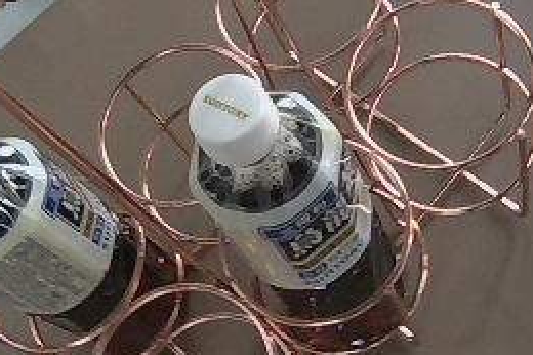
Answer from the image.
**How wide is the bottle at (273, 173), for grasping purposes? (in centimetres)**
5.7 cm

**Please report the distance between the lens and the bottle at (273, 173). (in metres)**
0.351 m

